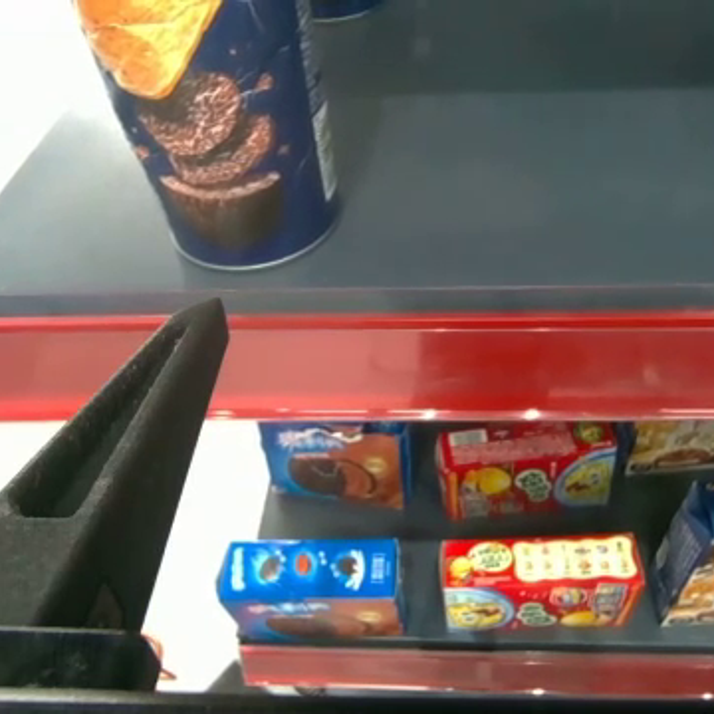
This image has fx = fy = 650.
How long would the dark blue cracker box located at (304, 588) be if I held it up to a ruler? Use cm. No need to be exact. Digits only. 14
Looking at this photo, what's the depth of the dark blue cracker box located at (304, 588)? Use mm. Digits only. 476
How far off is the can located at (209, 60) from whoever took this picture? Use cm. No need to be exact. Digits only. 17
